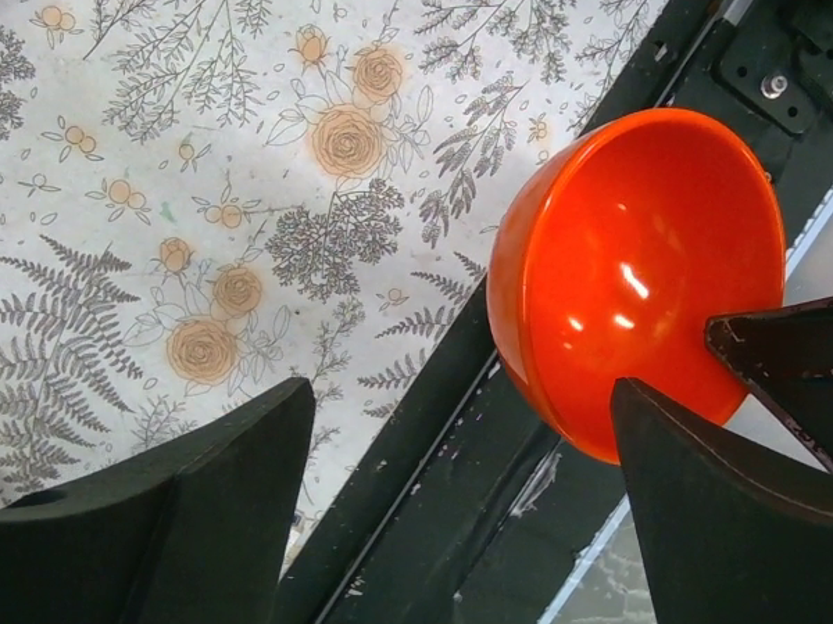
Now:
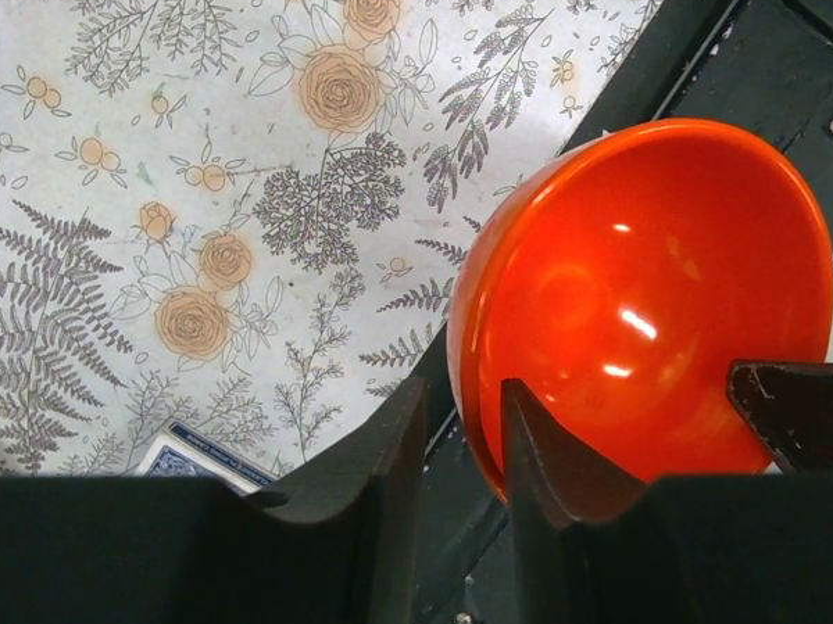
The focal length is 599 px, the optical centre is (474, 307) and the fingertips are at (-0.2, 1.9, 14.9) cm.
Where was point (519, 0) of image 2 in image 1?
[501, 72]
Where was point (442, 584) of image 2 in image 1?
[432, 603]
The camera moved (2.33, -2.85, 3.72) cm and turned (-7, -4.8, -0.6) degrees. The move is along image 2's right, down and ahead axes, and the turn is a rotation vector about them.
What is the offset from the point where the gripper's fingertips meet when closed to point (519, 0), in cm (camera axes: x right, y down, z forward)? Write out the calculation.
Same point in image 1: (501, 72)
Lens distortion: small
With the camera's turn undone = (501, 72) rotated by (7, 4.8, 0.6) degrees = (558, -19)
Shift in x = 558 - 519 = 39 px
Pixels from centre = 558 - 474 = 84 px
Depth = (focal length × move right - pixels from centre × move ahead) / shift = (599 × 2.33 - 84 × 3.72) / 39 = (1395.67 - 312.48) / 39 = 1083.19 / 39 = 27.8 cm
Right of the camera = (x - centre x) × depth / focal length = (519 - 474) × 27.8 / 599 = 2.1 cm
Down from the camera = (y - centre y) × depth / focal length = (0 - 307) × 27.8 / 599 = -14.2 cm
From the fingertips = (right, down, depth) - fingertips = (2.1, -14.2, 27.8) - (-0.2, 1.9, 14.9) = (2.3, -16.1, 12.9) cm
Between the fingers? no
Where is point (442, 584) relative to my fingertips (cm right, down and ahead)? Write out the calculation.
Same point in image 1: (432, 603)
Lens distortion: small
With the camera's turn undone = (432, 603) rotated by (7, 4.8, 0.6) degrees = (481, 516)
Shift in y = 516 - 584 = -68 px
Pixels from centre = 516 - 307 = 209 px
Depth = (focal length × move down - pixels from centre × move ahead) / shift = (599 × (-2.85) - 209 × 3.72) / (-68) = (-1707.15 - 777.48) / (-68) = -2484.63 / (-68) = 36.5 cm
Right of the camera ≈ -2.0 cm
Down from the camera ≈ 17.1 cm
From the fingertips = (right, down, depth) - fingertips = (-2.0, 17.1, 36.5) - (-0.2, 1.9, 14.9) = (-1.8, 15.2, 21.6) cm
Between the fingers? no
